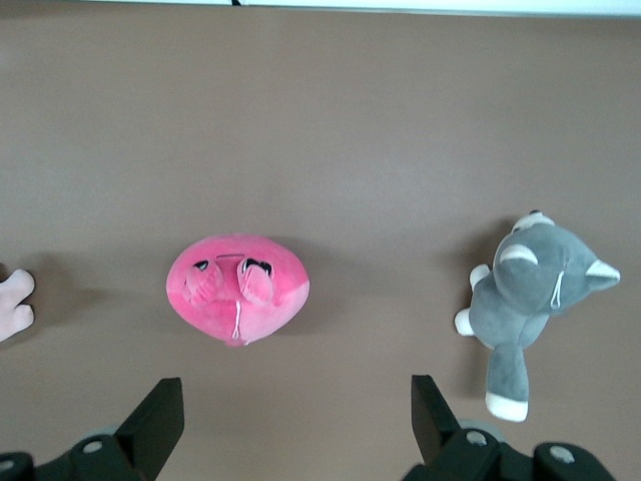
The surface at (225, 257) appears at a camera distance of 0.466 m.
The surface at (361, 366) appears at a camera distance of 0.617 m.
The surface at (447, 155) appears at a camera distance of 0.592 m.
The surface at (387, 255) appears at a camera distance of 0.604 m.
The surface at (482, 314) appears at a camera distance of 0.544 m.
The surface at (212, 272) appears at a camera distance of 0.429 m.
